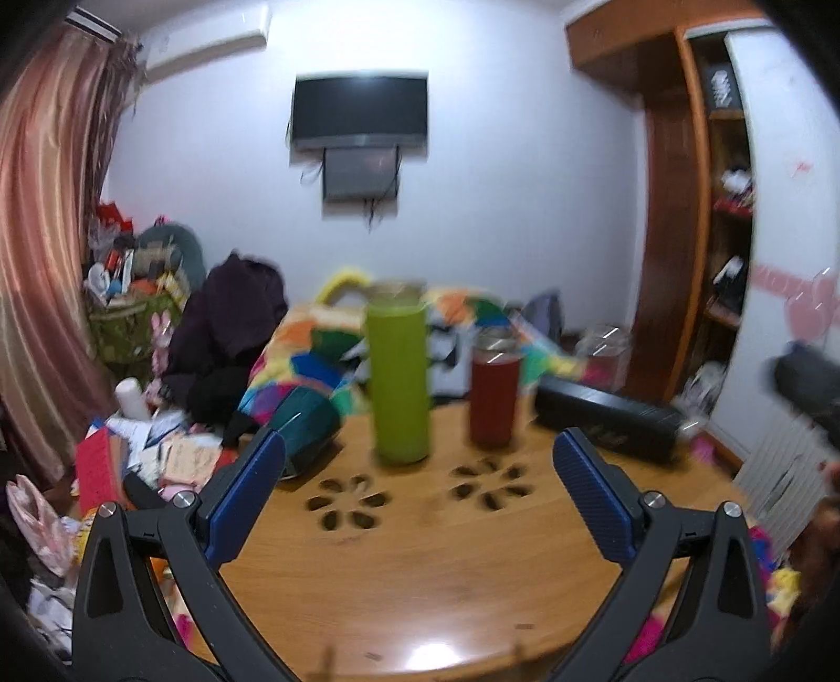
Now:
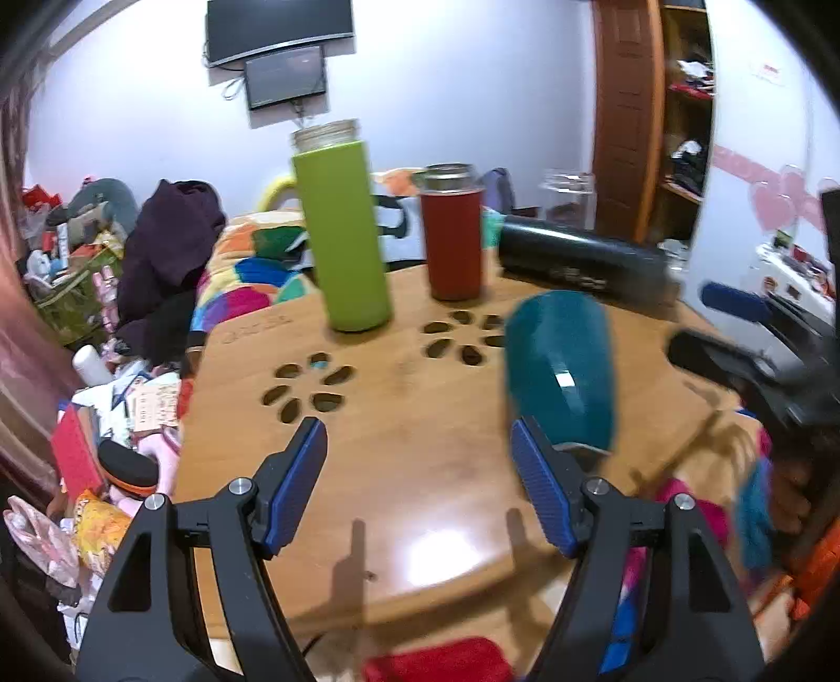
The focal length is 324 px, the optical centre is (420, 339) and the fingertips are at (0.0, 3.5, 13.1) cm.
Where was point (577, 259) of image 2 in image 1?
[600, 419]
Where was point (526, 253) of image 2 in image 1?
[557, 410]
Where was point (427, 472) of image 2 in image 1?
[433, 590]
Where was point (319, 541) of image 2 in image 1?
[336, 625]
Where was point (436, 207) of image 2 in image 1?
[481, 373]
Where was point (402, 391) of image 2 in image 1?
[428, 523]
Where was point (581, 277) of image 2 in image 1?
[604, 432]
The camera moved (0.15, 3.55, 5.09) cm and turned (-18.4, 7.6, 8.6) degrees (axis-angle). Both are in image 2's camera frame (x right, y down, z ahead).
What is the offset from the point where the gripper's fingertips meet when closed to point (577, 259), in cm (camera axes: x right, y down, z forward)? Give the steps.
Same point in image 1: (600, 419)
Lens distortion: too large to triangulate
Depth ≈ 29.5 cm
Right of the camera ≈ 15.9 cm
Down from the camera ≈ -8.1 cm
From the fingertips = (right, down, depth) - fingertips = (15.9, -8.1, 29.5) - (0.0, 3.5, 13.1) = (15.9, -11.6, 16.4) cm
Between the fingers? no
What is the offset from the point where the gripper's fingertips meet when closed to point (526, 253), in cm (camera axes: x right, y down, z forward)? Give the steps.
Same point in image 1: (557, 410)
Lens distortion: too large to triangulate
Depth ≈ 32.2 cm
Right of the camera ≈ 11.3 cm
Down from the camera ≈ -9.1 cm
From the fingertips = (right, down, depth) - fingertips = (11.3, -9.1, 32.2) - (0.0, 3.5, 13.1) = (11.3, -12.6, 19.1) cm
Between the fingers? no
